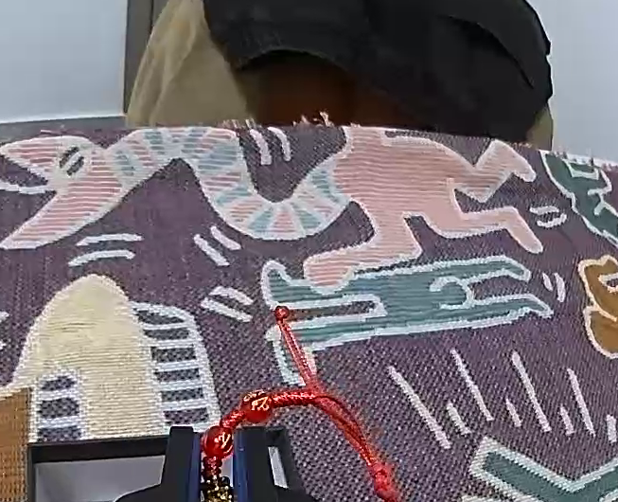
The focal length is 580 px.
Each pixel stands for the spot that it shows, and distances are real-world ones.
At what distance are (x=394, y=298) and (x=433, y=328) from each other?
1.31 inches

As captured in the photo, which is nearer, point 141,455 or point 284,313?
point 141,455

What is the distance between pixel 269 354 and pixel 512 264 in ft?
0.749

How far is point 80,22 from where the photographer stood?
1.460 m

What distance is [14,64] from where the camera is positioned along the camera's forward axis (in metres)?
1.460

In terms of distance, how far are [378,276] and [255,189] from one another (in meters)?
0.115

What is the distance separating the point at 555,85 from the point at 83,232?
123.0 centimetres

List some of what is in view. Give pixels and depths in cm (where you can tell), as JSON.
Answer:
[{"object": "black garment", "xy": [360, 14], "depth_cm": 62.8}, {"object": "red cord bracelet", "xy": [259, 406]}, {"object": "open black jewelry box", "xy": [76, 493], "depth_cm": 20.3}]

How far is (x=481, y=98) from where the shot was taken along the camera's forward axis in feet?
2.163

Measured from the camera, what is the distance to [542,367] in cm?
37.3

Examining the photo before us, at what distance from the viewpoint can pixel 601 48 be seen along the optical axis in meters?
1.121

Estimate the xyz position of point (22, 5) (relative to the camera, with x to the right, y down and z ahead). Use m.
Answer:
(-0.751, -0.691, 1.352)

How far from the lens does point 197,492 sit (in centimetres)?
9.3

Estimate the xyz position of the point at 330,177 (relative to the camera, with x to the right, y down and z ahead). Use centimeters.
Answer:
(1.8, -5.8, 45.9)

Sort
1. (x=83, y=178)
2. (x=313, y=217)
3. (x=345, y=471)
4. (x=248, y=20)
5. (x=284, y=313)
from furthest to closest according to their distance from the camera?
(x=248, y=20) → (x=313, y=217) → (x=83, y=178) → (x=284, y=313) → (x=345, y=471)

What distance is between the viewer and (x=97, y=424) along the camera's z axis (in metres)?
0.267

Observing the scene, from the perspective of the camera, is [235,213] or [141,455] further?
[235,213]

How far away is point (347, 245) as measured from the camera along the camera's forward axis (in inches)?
16.45
